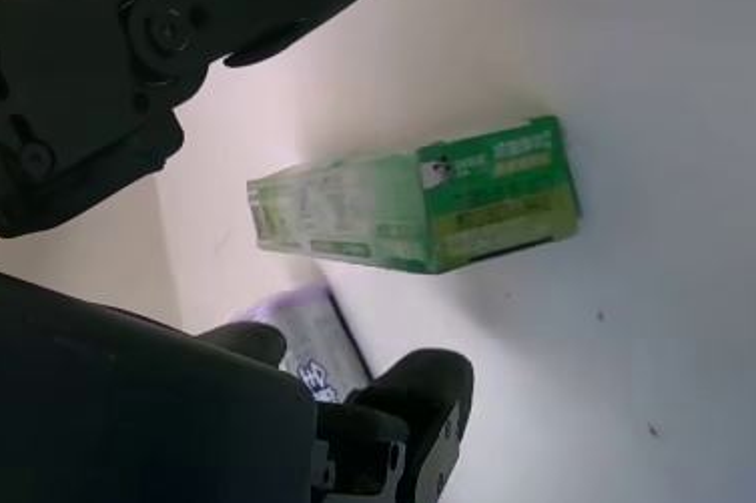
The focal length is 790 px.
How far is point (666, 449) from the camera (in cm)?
17.0
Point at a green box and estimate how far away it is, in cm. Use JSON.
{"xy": [440, 207], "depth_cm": 15.8}
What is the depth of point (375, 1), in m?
0.232
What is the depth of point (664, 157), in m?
0.146
